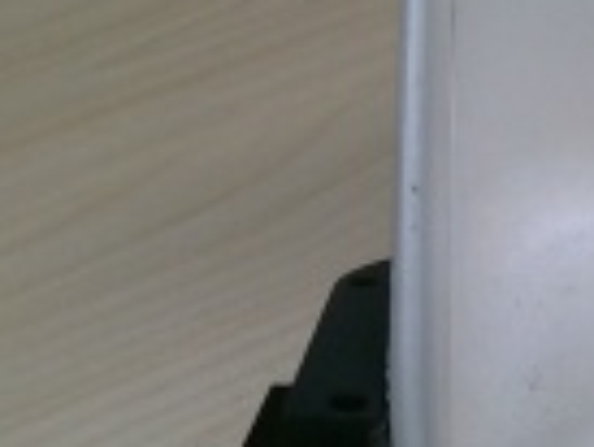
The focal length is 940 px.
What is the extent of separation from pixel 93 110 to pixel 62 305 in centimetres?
7.1

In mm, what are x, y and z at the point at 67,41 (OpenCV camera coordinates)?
(-71, -58, 328)

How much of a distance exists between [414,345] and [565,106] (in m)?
0.147

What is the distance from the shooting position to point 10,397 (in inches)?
9.76

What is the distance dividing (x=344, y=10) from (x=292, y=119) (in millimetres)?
51

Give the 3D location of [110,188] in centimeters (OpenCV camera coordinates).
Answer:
(-5.1, -0.9, 28.6)

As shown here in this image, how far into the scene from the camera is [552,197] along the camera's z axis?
22.0cm

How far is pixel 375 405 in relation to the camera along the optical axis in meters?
0.080

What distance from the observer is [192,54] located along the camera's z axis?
318mm

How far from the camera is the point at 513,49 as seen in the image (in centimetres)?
20.5

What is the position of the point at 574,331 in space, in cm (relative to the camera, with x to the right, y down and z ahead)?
(6.4, 2.5, 20.9)

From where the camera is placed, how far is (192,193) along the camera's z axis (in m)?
0.281

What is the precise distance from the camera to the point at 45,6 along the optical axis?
1.115 ft

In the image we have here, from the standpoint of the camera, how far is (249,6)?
32.9 centimetres

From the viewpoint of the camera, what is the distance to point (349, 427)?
77mm
